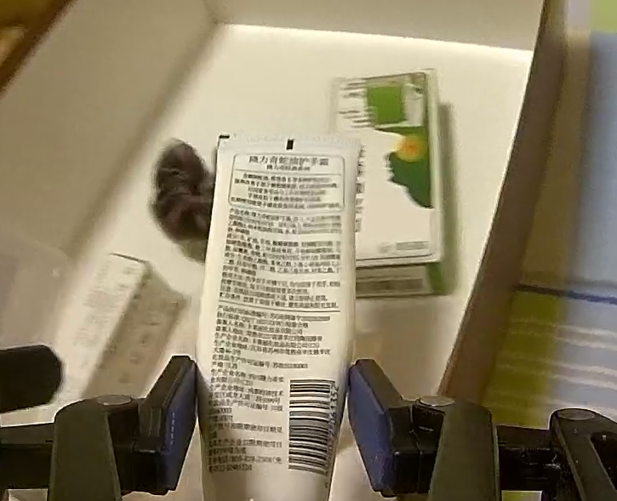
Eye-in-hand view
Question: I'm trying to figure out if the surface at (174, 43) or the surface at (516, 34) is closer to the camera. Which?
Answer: The surface at (516, 34)

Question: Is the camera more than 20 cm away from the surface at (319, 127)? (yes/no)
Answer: Yes

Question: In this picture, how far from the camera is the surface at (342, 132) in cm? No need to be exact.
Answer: 31 cm

